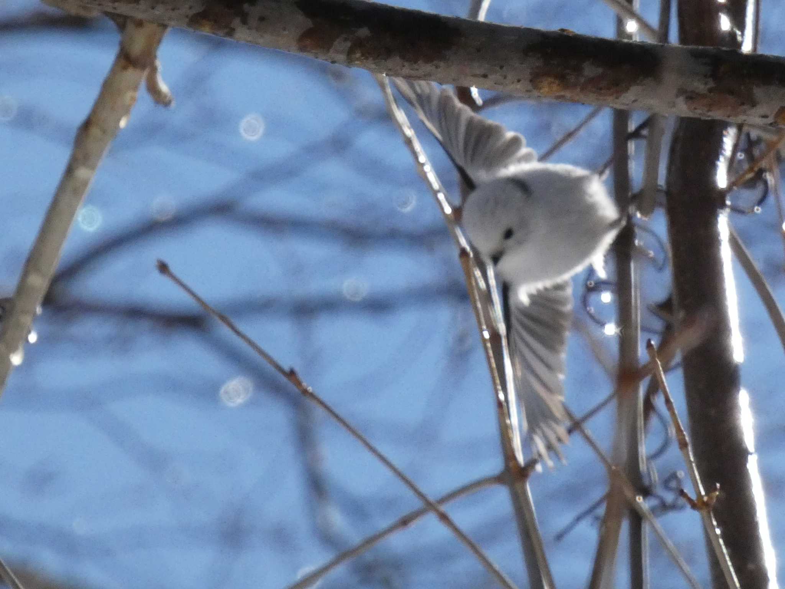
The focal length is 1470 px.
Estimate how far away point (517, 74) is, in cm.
31.7
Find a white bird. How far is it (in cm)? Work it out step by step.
Location: (526, 242)
Edges: (444, 88), (560, 455)
Size in the image = √((560 − 444)² + (455 − 88)²) = 385 px
Actual size ≈ 14.0 cm
Distance = focal length × actual size / size in the image = 1470 × 14.0 / 385 = 53.5 cm
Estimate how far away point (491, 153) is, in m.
0.586
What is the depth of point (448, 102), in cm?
54.7
